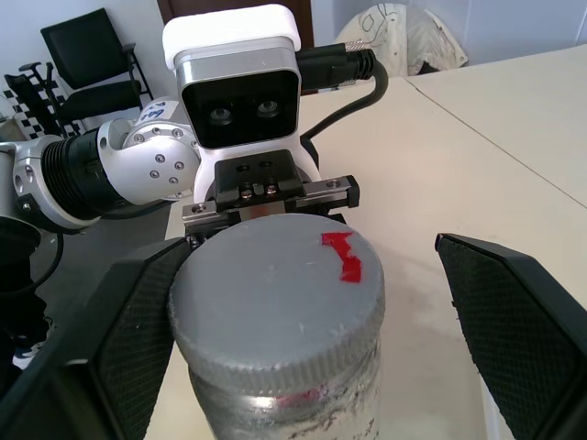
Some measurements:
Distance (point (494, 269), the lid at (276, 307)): 1.8 inches.
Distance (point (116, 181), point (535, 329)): 9.2 inches.
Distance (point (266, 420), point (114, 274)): 1.7 inches.
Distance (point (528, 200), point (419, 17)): 38.0 inches.
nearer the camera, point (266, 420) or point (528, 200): Point (266, 420).
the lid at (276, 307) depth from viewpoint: 2.9 inches.
